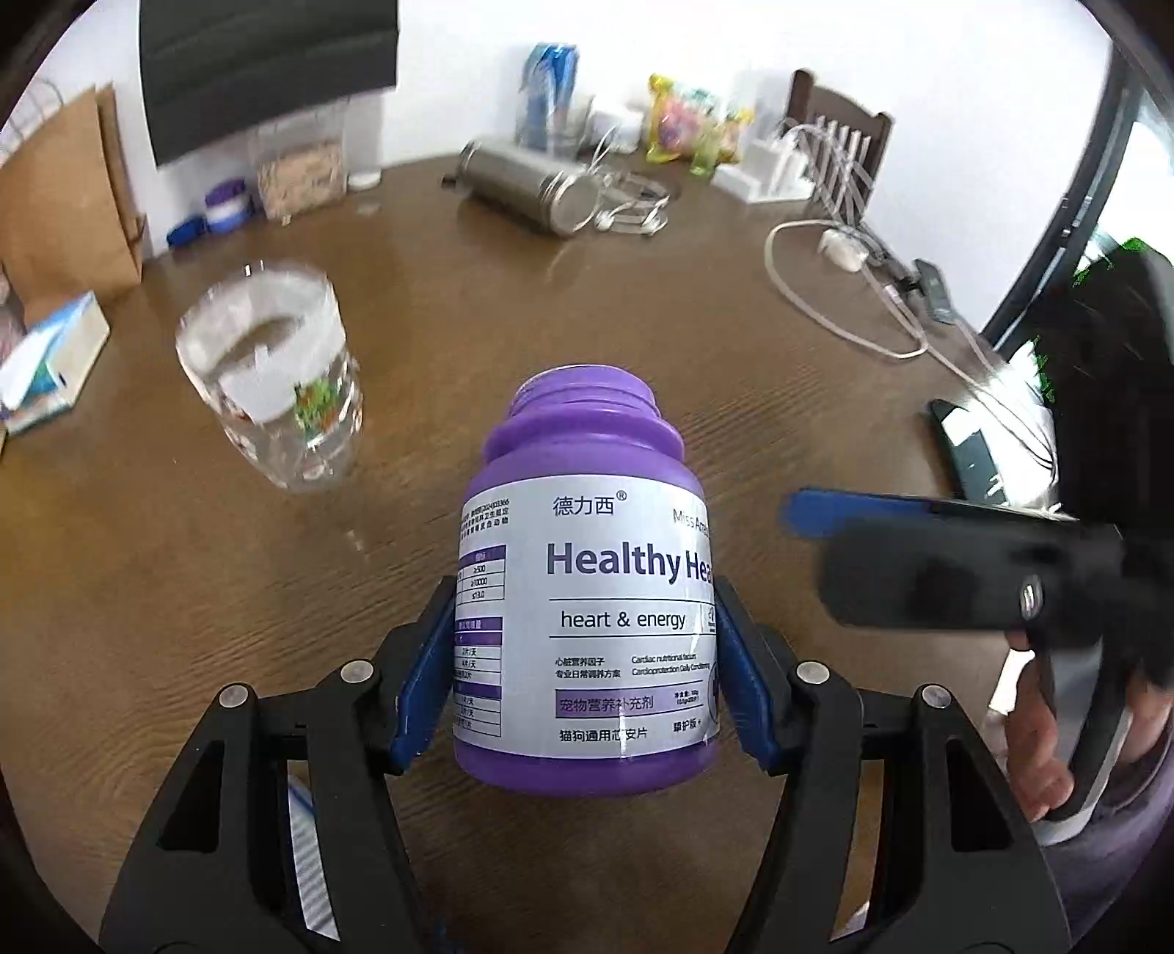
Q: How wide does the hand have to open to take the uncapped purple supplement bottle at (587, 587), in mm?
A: 54 millimetres
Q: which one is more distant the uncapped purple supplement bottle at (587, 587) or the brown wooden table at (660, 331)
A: The brown wooden table
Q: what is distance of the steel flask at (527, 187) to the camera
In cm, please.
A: 32.7 centimetres
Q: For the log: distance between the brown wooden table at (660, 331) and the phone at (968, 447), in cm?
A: 27.1 centimetres
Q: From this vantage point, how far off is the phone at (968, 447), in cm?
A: 26.8 centimetres
